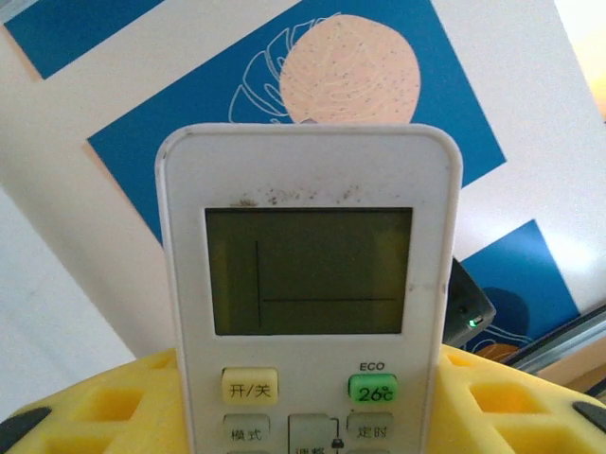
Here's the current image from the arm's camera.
Estimate the distance between the camera and the remote at (308,284). Use centimetres. Number only.
=> 6.6
depth of the spot at (464,68)
Use centimetres. Number only.
=> 64.3
Find the depth of the spot at (35,139). Use centimetres. Number only.
=> 62.5
Length of the straight line joining the spot at (100,175) and the remote at (308,284)? Use centimetres. Number only.
=> 68.4
